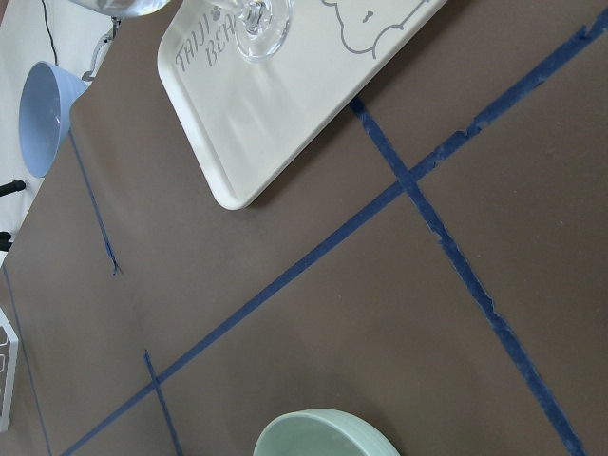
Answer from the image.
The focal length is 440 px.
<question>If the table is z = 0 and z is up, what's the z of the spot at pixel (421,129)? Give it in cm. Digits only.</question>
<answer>0.0</answer>
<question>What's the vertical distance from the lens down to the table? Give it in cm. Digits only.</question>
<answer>28.4</answer>
